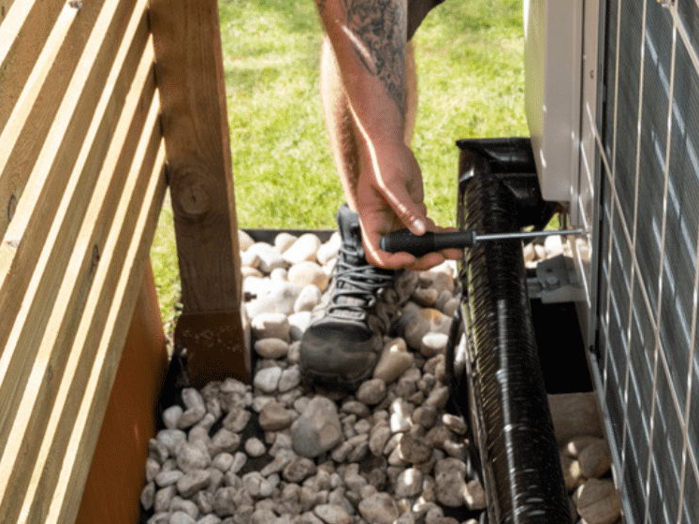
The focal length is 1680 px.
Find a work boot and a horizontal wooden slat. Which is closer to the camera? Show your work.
Work boot: at (352, 313), depth ≈ 228.8 cm
Horizontal wooden slat: at (42, 187), depth ≈ 157.0 cm
Comparison: 157.0 < 228.8
Answer: horizontal wooden slat
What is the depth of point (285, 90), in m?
3.086
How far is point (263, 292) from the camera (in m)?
2.481
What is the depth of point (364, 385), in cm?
226.0
